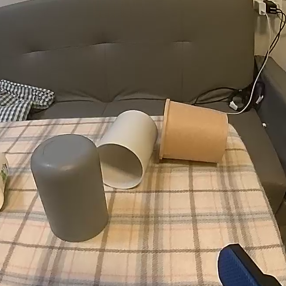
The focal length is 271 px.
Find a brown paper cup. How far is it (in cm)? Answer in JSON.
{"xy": [193, 132], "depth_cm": 33.7}
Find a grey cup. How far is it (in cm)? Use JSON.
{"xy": [70, 187], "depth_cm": 24.6}
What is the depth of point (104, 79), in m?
1.02
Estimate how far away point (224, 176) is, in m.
0.35
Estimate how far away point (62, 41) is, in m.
0.98
